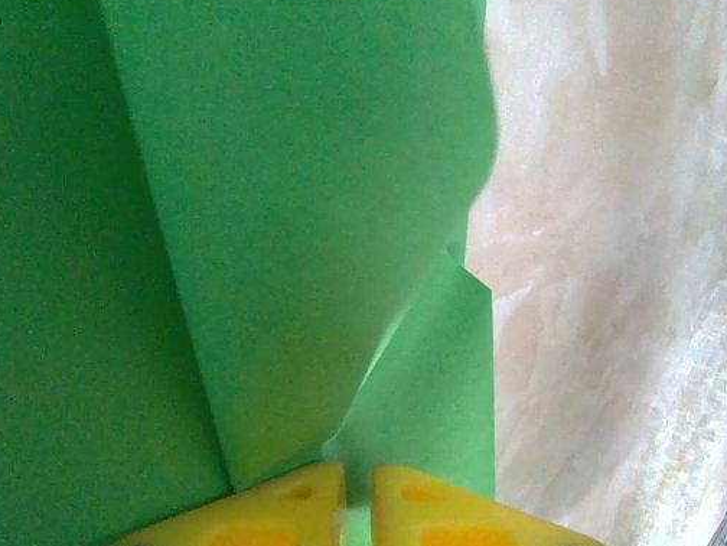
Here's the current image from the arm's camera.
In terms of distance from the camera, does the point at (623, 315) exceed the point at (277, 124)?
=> yes
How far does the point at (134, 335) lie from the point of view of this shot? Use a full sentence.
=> The distance between the lens and the point at (134, 335) is 61 mm.
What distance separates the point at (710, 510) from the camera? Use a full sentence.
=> Along the camera's viewing axis, the point at (710, 510) is 451 mm out.
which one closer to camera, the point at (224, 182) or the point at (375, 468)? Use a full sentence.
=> Checking the point at (224, 182) against the point at (375, 468), the one with less depth is the point at (224, 182).
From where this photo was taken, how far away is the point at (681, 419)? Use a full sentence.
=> The distance between the lens and the point at (681, 419) is 283 mm.
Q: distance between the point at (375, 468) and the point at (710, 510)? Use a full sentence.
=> A straight line from the point at (375, 468) to the point at (710, 510) would be 484 mm long.
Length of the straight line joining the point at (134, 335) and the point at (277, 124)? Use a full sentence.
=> The point at (134, 335) and the point at (277, 124) are 29 mm apart.
